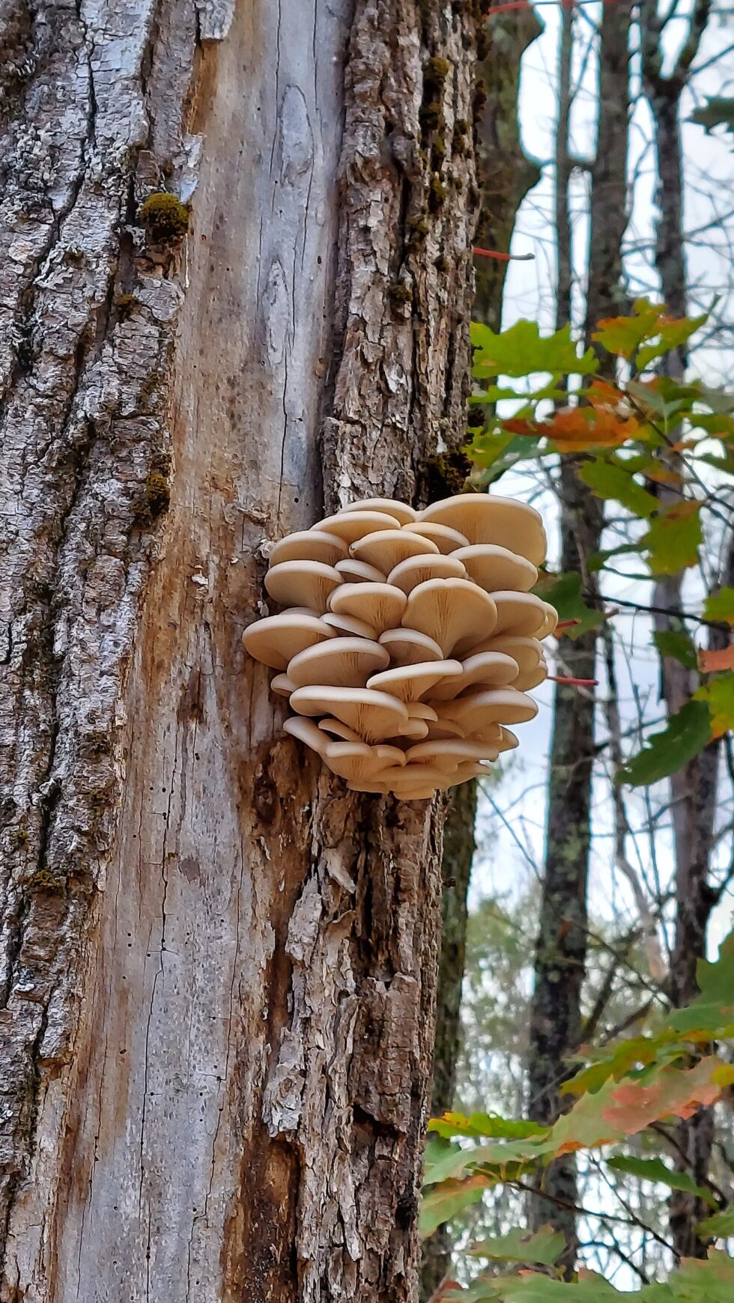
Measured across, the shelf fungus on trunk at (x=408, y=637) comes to 21.5 centimeters.
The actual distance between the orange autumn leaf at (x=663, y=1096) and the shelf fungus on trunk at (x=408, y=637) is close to 48.8 centimeters.
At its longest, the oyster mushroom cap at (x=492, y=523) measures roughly 8.7 centimeters.
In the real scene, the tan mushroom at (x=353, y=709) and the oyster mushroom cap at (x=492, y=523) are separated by 17.8 centimeters, point to point.
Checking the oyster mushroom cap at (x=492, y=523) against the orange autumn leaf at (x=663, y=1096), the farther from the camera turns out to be the orange autumn leaf.
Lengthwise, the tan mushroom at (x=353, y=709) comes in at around 7.7 centimeters.
